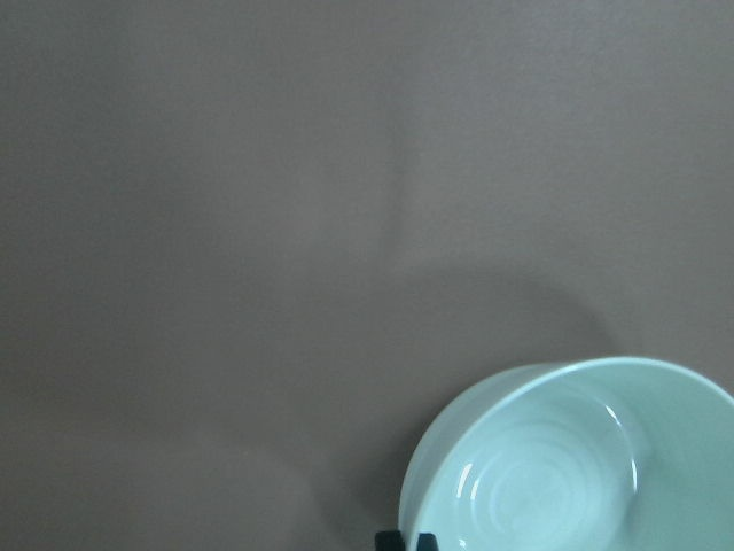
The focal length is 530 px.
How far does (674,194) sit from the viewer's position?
200 millimetres

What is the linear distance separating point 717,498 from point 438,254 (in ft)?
0.428

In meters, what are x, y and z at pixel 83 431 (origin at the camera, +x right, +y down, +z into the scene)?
(-0.097, 0.052, 0.182)

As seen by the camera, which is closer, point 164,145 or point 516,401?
point 164,145

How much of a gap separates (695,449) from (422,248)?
12.2 centimetres

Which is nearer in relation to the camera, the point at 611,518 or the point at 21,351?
the point at 21,351

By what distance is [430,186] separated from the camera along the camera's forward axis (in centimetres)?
19.0

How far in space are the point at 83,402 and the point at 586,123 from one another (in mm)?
203

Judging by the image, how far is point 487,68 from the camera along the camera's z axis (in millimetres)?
190

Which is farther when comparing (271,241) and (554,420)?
(554,420)

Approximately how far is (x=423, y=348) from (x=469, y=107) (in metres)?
0.088

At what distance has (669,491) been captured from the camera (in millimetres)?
201

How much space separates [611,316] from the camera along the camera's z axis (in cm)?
20.0

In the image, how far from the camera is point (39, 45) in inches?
6.84

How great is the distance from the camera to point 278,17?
181mm

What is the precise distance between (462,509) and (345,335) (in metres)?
0.082

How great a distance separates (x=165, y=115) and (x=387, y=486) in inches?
5.97

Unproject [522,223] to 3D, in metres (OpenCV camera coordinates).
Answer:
(0.056, -0.020, 0.194)

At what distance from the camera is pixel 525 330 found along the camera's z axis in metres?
0.197

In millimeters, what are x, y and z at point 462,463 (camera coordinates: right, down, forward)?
(36, 70, 203)

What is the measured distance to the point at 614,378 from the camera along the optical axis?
194 mm
